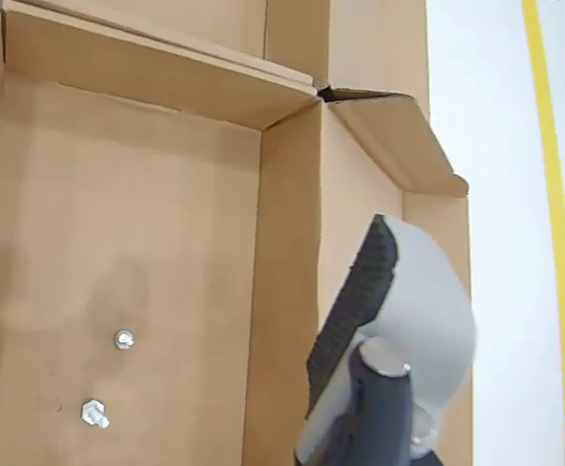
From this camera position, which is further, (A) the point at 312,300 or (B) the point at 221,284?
(B) the point at 221,284

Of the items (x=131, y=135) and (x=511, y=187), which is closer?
(x=131, y=135)

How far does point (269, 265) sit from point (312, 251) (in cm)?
4.2

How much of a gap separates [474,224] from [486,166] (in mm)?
229

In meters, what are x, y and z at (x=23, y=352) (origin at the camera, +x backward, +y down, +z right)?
(-0.248, 0.076, -0.160)

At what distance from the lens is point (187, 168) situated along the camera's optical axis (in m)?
0.329

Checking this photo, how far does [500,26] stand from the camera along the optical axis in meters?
1.957

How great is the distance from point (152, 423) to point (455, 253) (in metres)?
0.344

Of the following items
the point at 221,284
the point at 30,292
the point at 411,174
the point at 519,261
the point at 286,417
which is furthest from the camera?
the point at 519,261

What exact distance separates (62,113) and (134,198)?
0.253ft

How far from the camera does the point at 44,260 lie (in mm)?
262

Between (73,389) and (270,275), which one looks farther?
(270,275)

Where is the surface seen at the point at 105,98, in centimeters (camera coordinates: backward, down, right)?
(-30.1, -9.7, -12.6)

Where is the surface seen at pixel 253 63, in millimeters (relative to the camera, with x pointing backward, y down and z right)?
(-295, -111, -20)

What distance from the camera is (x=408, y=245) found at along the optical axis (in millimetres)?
104

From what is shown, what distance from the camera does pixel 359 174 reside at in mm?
382

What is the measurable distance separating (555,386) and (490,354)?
335 millimetres

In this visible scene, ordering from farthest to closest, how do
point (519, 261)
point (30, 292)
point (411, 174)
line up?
1. point (519, 261)
2. point (411, 174)
3. point (30, 292)

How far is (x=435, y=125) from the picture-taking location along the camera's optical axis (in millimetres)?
1667

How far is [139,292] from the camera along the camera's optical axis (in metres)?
0.295

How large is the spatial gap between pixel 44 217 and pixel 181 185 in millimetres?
102

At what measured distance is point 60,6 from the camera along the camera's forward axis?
22.5 centimetres

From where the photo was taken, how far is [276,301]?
1.061ft
